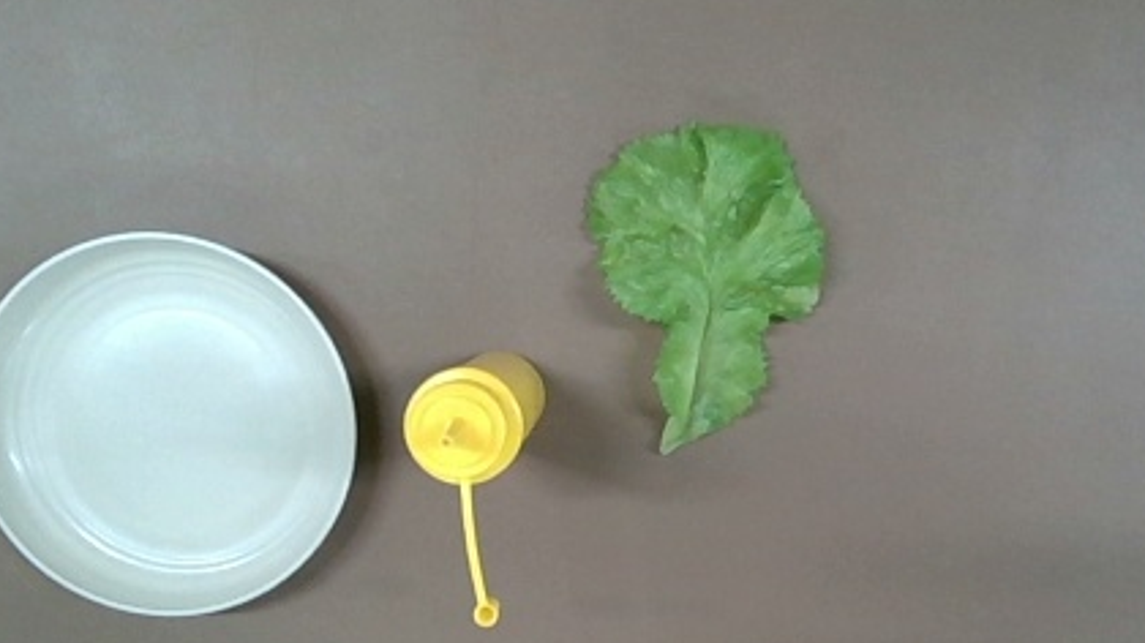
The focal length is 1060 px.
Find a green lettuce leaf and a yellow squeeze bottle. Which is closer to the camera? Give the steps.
Green lettuce leaf: pixel (707, 238), depth ~ 53.8 cm
Yellow squeeze bottle: pixel (472, 415), depth ~ 40.9 cm
Depths: 40.9 < 53.8
Closer to the camera: yellow squeeze bottle
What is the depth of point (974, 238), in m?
0.55
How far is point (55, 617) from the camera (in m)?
0.57
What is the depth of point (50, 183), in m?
0.54
